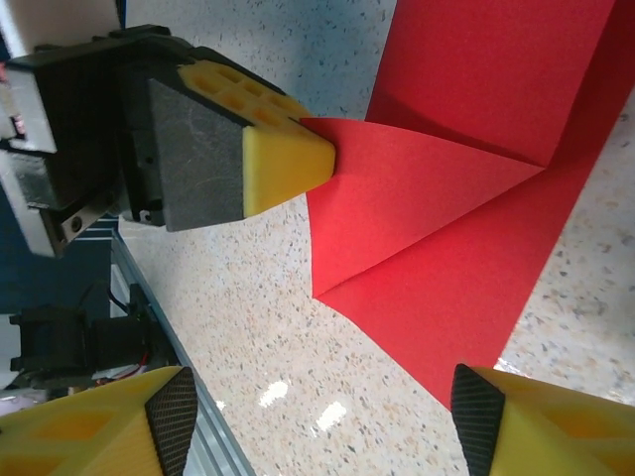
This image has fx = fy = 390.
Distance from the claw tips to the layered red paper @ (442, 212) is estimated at 72 mm.
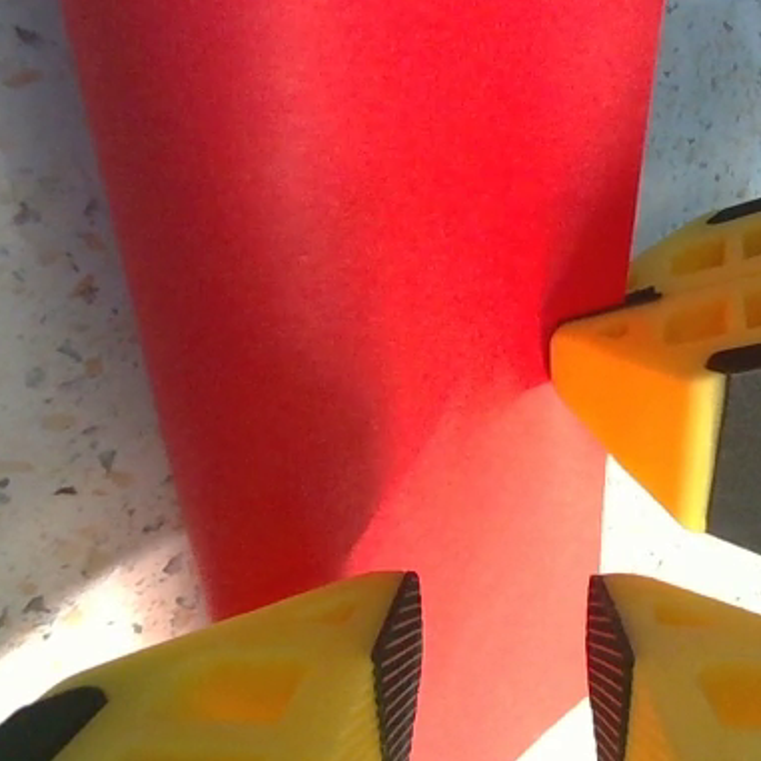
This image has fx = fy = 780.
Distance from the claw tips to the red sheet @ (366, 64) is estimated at 67 mm.
